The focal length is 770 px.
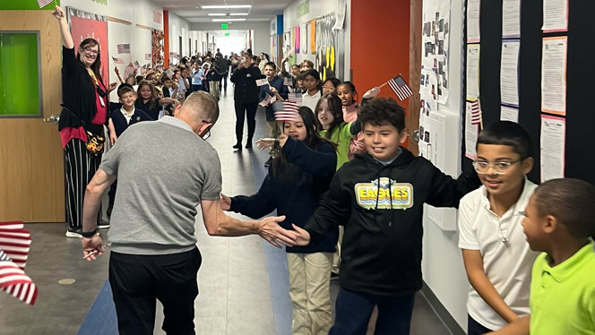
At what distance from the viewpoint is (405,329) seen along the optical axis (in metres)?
3.35

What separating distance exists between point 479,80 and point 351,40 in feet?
18.9

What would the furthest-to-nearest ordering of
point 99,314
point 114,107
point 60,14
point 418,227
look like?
point 114,107
point 60,14
point 99,314
point 418,227

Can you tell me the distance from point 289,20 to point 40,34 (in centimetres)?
1594

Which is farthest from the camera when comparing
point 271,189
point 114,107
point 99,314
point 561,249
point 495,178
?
point 114,107

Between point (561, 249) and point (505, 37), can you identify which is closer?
point (561, 249)

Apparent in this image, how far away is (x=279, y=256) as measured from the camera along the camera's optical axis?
6.98 metres

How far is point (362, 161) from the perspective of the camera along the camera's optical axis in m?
3.39

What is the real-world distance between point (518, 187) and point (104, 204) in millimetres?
6972

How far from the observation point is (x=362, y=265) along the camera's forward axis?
3293mm

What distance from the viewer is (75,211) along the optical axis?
7.63 m

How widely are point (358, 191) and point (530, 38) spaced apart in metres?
1.02

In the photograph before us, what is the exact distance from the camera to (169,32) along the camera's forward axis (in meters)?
25.8

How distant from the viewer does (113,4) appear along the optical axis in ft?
41.2

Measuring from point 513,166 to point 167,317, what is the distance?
1.93 metres

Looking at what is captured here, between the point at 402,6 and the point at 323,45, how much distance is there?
11.0 ft

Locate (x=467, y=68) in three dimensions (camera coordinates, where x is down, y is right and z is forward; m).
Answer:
(-0.58, 0.99, 4.46)

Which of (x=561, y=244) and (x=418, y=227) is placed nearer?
(x=561, y=244)

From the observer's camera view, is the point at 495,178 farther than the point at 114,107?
No

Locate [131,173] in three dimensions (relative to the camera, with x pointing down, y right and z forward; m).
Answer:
(0.03, -0.77, 3.57)

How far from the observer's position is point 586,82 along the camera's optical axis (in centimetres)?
282

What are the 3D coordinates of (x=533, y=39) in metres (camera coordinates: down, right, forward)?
(-0.56, 1.03, 3.34)

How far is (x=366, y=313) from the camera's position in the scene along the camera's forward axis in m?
3.33
